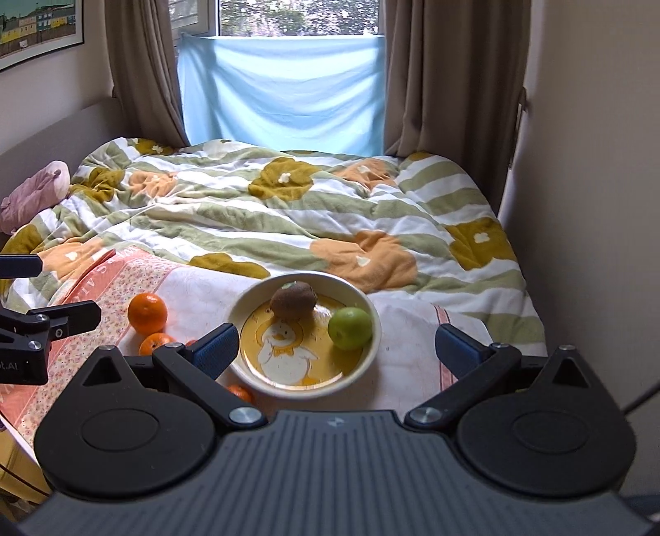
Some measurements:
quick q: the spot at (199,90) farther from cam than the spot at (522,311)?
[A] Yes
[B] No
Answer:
[A] Yes
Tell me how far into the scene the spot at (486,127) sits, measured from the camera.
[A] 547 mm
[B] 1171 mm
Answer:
[B] 1171 mm
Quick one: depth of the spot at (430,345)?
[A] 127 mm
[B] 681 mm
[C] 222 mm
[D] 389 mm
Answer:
[D] 389 mm
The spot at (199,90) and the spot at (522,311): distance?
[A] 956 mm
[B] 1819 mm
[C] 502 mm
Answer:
[B] 1819 mm
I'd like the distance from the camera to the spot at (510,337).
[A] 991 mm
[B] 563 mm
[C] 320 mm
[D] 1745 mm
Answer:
[B] 563 mm
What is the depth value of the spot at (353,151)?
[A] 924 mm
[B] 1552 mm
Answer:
[B] 1552 mm
